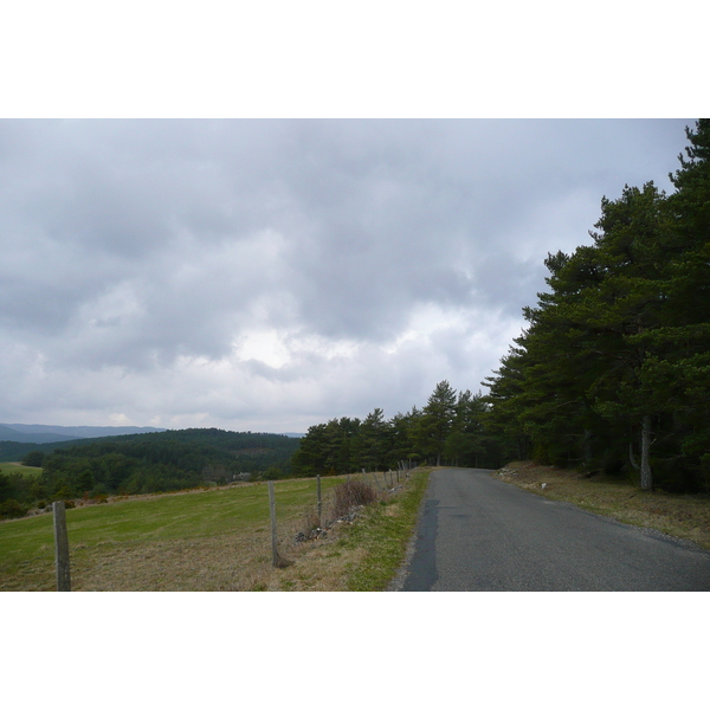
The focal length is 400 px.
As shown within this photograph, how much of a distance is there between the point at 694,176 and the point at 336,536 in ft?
52.4

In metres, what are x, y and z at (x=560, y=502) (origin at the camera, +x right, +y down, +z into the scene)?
(8.67, 6.22, 16.77)

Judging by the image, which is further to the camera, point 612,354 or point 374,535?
point 612,354

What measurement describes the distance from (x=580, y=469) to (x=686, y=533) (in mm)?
18330

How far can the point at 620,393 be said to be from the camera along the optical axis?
15375 mm

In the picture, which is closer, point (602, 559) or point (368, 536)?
point (602, 559)

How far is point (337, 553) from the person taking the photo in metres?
8.66

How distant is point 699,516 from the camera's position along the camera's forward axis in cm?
1095

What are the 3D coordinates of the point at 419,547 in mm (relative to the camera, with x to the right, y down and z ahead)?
(1530, 4561, 9414)

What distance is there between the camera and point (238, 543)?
13.8 metres

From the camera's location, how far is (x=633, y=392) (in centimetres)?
1434

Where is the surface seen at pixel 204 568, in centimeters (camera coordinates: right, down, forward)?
(-419, 593, 1102)

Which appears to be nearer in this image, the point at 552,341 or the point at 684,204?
the point at 684,204

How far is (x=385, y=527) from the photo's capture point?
1145 centimetres

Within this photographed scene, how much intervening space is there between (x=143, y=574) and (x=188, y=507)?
17.5 meters

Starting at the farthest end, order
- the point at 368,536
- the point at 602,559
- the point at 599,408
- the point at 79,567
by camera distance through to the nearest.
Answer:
the point at 599,408 → the point at 79,567 → the point at 368,536 → the point at 602,559

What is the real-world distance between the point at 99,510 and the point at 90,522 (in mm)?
5597

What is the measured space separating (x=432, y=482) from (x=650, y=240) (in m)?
21.1

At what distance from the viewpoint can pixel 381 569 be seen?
742 centimetres

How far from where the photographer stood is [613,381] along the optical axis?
1734cm

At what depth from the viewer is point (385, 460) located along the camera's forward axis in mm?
79062

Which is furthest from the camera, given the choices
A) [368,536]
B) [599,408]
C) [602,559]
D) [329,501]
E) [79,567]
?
[329,501]

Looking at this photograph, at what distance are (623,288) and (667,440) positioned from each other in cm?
776
